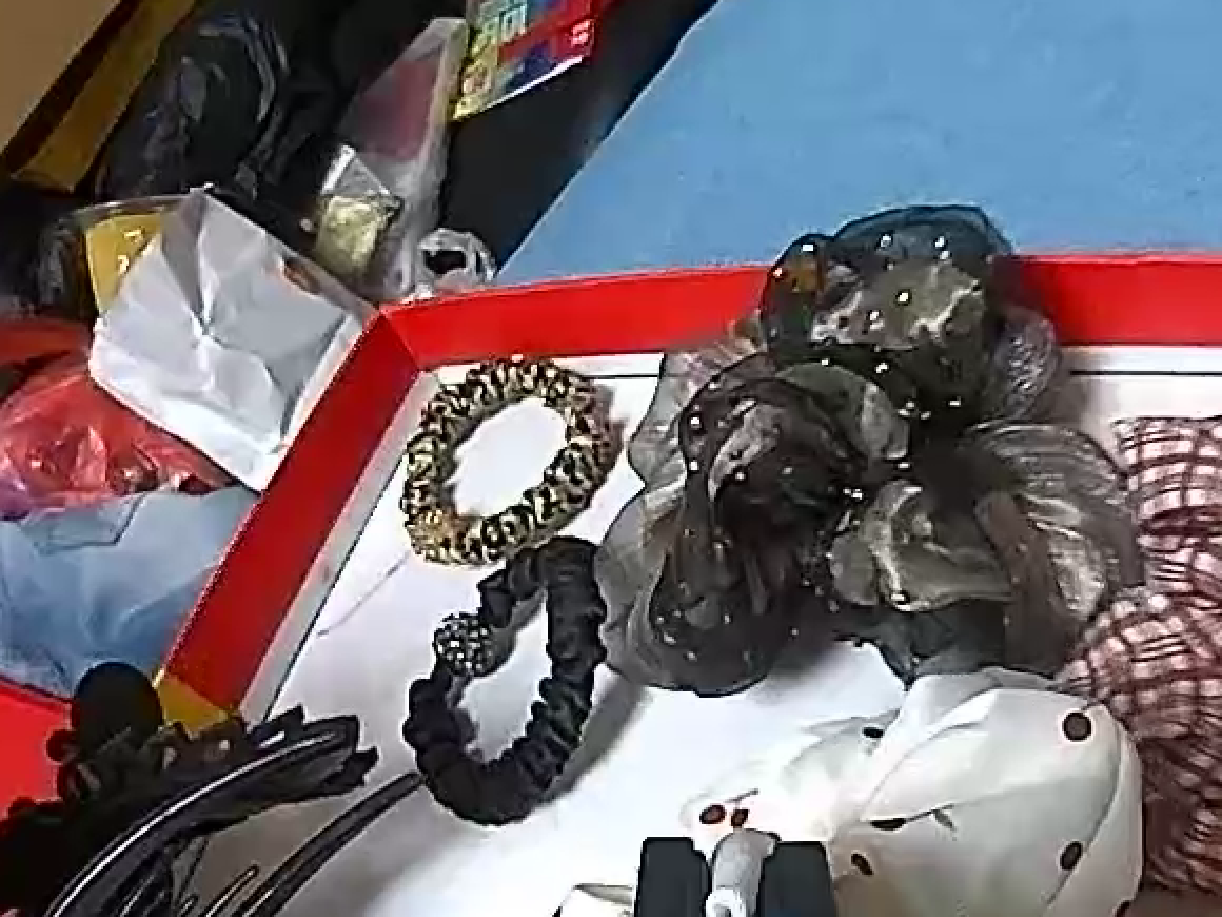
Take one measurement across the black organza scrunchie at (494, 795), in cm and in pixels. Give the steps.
Physical span ≈ 5.7 cm
Edge pixels: (465, 816), (550, 540)
Apparent span = sqrt((550 - 465)^2 + (816 - 540)^2) = 289 px
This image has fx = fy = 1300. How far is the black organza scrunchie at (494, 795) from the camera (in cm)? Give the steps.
Depth = focal length * physical span / apparent span = 1300 * 5.7 / 289 = 25.6 cm
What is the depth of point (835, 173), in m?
0.342
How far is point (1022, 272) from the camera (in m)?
0.243
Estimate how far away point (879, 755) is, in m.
0.137
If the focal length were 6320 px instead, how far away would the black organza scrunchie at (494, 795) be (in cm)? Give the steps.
Depth = focal length * physical span / apparent span = 6320 * 5.7 / 289 = 124.7 cm
